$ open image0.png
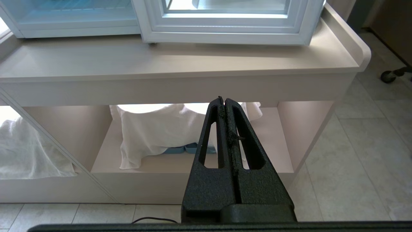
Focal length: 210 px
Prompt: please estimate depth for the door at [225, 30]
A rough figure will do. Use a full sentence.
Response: The z-distance from the camera to the door at [225, 30] is 17 inches.

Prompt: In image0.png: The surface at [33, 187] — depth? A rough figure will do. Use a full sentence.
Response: Along the camera's viewing axis, the surface at [33, 187] is 38 inches out.

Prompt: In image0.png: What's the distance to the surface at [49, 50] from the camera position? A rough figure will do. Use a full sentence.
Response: In camera coordinates, the surface at [49, 50] has a depth of 21 inches.

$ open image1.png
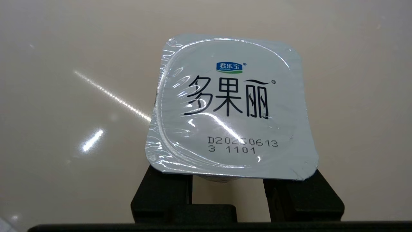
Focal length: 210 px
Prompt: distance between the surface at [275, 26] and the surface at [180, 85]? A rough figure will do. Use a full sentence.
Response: Taking depth into account, the surface at [275, 26] and the surface at [180, 85] are 8 inches apart.

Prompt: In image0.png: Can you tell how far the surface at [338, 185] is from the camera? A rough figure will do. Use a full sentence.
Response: The surface at [338, 185] has a depth from the camera of 46 inches.

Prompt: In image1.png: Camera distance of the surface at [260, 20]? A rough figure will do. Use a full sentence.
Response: The camera's distance to the surface at [260, 20] comes out to 10 inches.

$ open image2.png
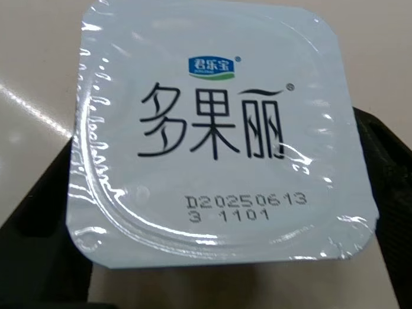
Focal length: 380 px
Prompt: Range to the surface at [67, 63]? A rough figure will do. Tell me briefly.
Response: The depth of the surface at [67, 63] is 6 inches.

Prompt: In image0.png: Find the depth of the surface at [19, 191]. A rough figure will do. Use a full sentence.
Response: As far as I can tell, the surface at [19, 191] is 40 inches from the camera.

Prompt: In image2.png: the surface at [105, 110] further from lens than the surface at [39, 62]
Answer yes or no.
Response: no

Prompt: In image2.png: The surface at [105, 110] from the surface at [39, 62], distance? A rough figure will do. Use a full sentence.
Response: The segment joining the surface at [105, 110] and the surface at [39, 62] has a length of 4 inches.

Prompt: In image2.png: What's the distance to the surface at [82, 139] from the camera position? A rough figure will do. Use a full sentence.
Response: From the lens, the surface at [82, 139] is about 3 inches away.

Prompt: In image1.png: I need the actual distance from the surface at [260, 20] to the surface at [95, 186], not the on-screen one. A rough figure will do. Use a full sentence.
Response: A straight line from the surface at [260, 20] to the surface at [95, 186] would be 10 inches long.

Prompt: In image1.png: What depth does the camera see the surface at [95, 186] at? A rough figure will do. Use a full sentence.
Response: Along the camera's viewing axis, the surface at [95, 186] is 6 inches out.

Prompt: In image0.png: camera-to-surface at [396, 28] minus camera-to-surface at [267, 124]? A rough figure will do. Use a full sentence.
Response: How much farther the surface at [396, 28] is than the surface at [267, 124] from the camera: 35 inches.

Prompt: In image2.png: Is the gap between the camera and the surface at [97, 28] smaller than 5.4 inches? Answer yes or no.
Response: yes

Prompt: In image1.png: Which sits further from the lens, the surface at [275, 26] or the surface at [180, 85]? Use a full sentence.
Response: Seen from the camera, of the surface at [180, 85] and the surface at [275, 26] the further one is the surface at [275, 26].

